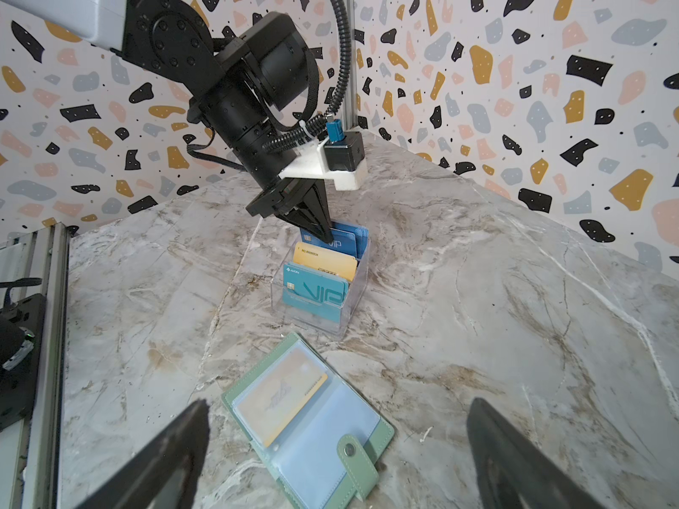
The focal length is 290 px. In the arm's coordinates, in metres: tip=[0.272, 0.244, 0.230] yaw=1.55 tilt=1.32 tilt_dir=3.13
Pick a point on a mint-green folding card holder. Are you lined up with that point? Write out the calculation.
Mint-green folding card holder: pixel (367, 473)
Going straight down, the gripper lands: below the image
Error right in the image ≈ 0.014 m
Error up in the image ≈ 0.028 m
Image right, in the arm's axes = (cos(yaw), sin(yaw)) = (cos(1.55), sin(1.55)) = (0.021, 1.000)
Image up, in the arm's axes = (-sin(yaw), cos(yaw)) = (-1.000, 0.021)
Move = error right × image right + error up × image up = 0.014 × (0.021, 1.000) + 0.028 × (-1.000, 0.021) = (-0.028, 0.015) m
Goal = tip + move = (0.272, 0.244) + (-0.028, 0.015) = (0.244, 0.259) m
Length of the move = √((-0.028)² + 0.015²) = 0.032 m
Lined up (within 0.02 m)? 0.032 ≥ 0.02, so no
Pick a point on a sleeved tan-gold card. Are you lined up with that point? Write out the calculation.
Sleeved tan-gold card: pixel (281, 395)
Going straight down, the gripper lands: below the image
Error right in the image ≈ -0.070 m
Error up in the image ≈ 0.097 m
Image right, in the arm's axes = (cos(yaw), sin(yaw)) = (cos(1.55), sin(1.55)) = (0.021, 1.000)
Image up, in the arm's axes = (-sin(yaw), cos(yaw)) = (-1.000, 0.021)
Move = error right × image right + error up × image up = -0.070 × (0.021, 1.000) + 0.097 × (-1.000, 0.021) = (-0.098, -0.068) m
Goal = tip + move = (0.272, 0.244) + (-0.098, -0.068) = (0.174, 0.176) m
Length of the move = √((-0.098)² + (-0.068)²) = 0.119 m
Lined up (within 0.02 m)? 0.119 ≥ 0.02, so no
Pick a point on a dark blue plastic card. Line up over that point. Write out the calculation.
Dark blue plastic card: pixel (343, 244)
Going straight down, the gripper lands: below the image
Error right in the image ≈ 0.002 m
Error up in the image ≈ 0.262 m
Image right, in the arm's axes = (cos(yaw), sin(yaw)) = (cos(1.55), sin(1.55)) = (0.021, 1.000)
Image up, in the arm's axes = (-sin(yaw), cos(yaw)) = (-1.000, 0.021)
Move = error right × image right + error up × image up = 0.002 × (0.021, 1.000) + 0.262 × (-1.000, 0.021) = (-0.262, 0.008) m
Goal = tip + move = (0.272, 0.244) + (-0.262, 0.008) = (0.010, 0.252) m
Length of the move = √((-0.262)² + 0.008²) = 0.262 m
Lined up before moving (within 0.02 m)? 0.262 ≥ 0.02, so no
